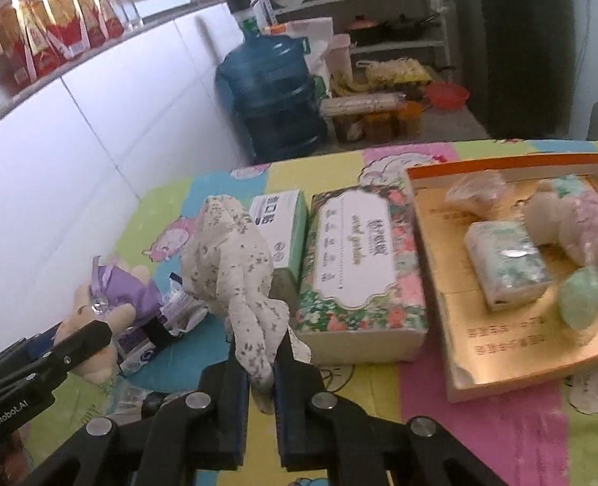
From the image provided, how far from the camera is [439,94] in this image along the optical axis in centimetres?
105.2

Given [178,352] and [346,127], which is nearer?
[178,352]

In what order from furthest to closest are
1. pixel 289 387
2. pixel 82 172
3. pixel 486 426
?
pixel 82 172 → pixel 486 426 → pixel 289 387

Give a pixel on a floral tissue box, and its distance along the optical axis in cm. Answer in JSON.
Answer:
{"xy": [361, 263], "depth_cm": 21.6}

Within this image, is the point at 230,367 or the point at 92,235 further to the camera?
the point at 92,235

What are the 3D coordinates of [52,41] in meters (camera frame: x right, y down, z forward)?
(-0.358, -0.314, 0.305)

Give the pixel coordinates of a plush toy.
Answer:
[570, 221]

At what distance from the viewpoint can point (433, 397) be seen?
0.19m

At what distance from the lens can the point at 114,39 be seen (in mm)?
447

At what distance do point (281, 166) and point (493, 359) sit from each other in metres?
0.36

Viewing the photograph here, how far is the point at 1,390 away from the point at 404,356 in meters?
0.26

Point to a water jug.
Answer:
[271, 95]

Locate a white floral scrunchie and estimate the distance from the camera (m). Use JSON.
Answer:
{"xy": [235, 263], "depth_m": 0.116}

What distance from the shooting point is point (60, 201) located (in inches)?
13.93

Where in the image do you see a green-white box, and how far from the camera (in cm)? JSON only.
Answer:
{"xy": [282, 226], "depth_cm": 24.9}

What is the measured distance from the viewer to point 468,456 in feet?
0.17

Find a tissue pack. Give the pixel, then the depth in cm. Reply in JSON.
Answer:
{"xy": [508, 263], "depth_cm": 21.0}

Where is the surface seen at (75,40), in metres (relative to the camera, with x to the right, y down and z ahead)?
(-0.348, -0.336, 0.348)

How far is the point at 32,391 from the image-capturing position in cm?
11.1

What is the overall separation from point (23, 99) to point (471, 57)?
217.1cm

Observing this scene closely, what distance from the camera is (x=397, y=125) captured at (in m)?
0.93

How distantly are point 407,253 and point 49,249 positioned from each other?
419 mm

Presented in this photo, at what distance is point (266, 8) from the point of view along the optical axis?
1.47m
